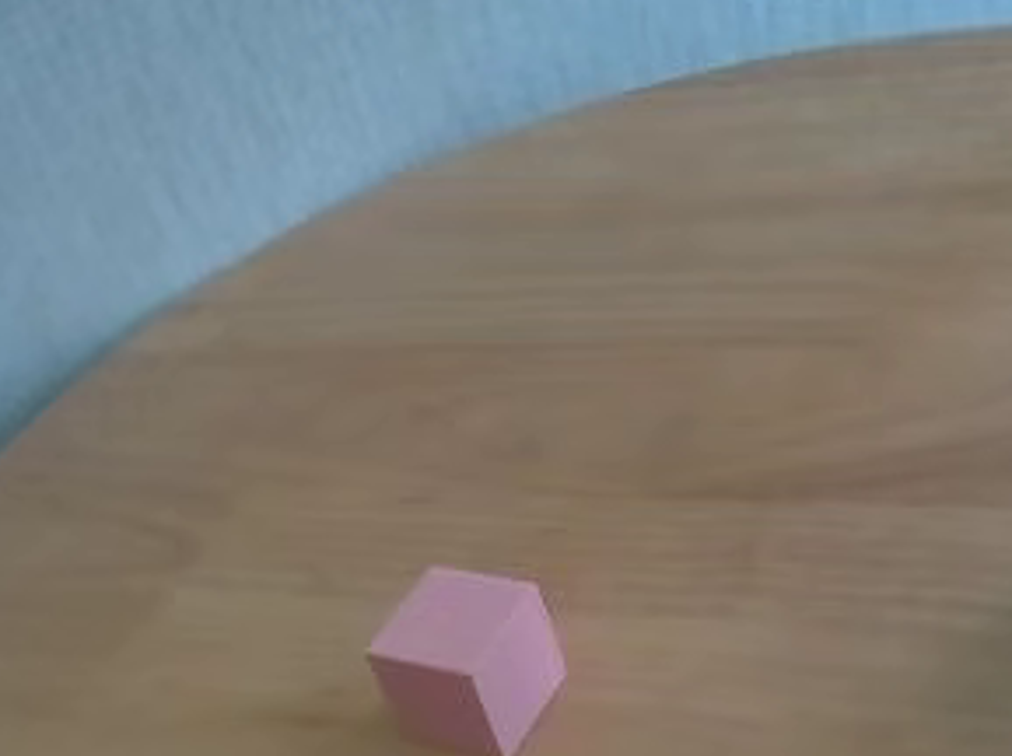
At what distance from the camera does the pink block appear? Round it. Write numbers in words.
twelve inches

